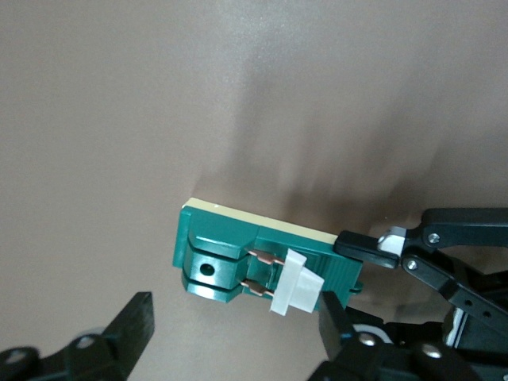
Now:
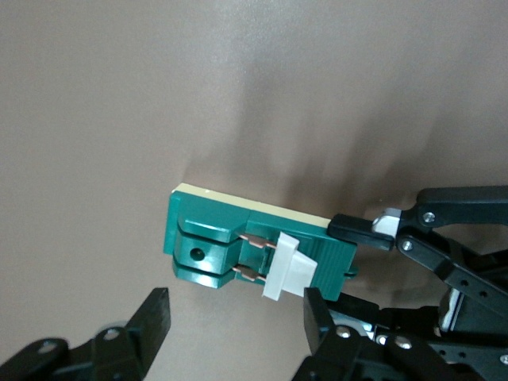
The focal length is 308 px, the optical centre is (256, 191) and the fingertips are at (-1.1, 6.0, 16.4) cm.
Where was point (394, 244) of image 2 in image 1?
[399, 262]
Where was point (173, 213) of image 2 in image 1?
[183, 228]
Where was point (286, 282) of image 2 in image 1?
[294, 298]
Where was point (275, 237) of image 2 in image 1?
[282, 253]
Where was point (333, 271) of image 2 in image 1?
[339, 286]
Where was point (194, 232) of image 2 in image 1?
[204, 248]
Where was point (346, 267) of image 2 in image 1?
[351, 284]
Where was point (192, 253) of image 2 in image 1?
[202, 268]
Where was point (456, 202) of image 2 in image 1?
[460, 225]
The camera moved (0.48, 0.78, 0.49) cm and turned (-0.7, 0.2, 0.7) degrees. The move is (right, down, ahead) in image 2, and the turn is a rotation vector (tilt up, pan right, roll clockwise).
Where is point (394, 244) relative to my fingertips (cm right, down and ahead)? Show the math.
In image 1: (399, 262)
Lens distortion: small
Corrected for the turn = (399, 262) rotated by (0.7, -0.2, -0.7) degrees = (398, 256)
Parallax in y = 256 − 244 = 12 px
Pixels from centre = 256 − 191 = 65 px
Depth = (focal length × move down − pixels from centre × move ahead) / parallax = (308 × 0.78 − 65 × 0.49) / 12 = (240.24 − 31.85) / 12 = 208.39 / 12 = 17.4 cm
Right of the camera = (x − centre x) × depth / focal length = (394 − 256) × 17.4 / 308 = 7.8 cm
Down from the camera = (y − centre y) × depth / focal length = (244 − 191) × 17.4 / 308 = 3.0 cm
Offset = (right, down, depth) − fingertips = (7.8, 3.0, 17.4) − (-1.1, 6.0, 16.4) = (8.9, -3.0, 1.0) cm
Between the fingers? no
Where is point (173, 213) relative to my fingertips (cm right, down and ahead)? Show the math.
In image 1: (183, 228)
Lens distortion: small
Corrected for the turn = (183, 228) rotated by (0.7, -0.2, -0.7) degrees = (182, 225)
Parallax in y = 225 − 213 = 12 px
Pixels from centre = 225 − 191 = 34 px
Depth = (focal length × move down − pixels from centre × move ahead) / parallax = (308 × 0.78 − 34 × 0.49) / 12 = (240.24 − 16.66) / 12 = 223.58 / 12 = 18.6 cm
Right of the camera = (x − centre x) × depth / focal length = (173 − 256) × 18.6 / 308 = -5.0 cm
Down from the camera = (y − centre y) × depth / focal length = (213 − 191) × 18.6 / 308 = 1.3 cm
Offset = (right, down, depth) − fingertips = (-5.0, 1.3, 18.6) − (-1.1, 6.0, 16.4) = (-3.9, -4.7, 2.2) cm
Between the fingers? no
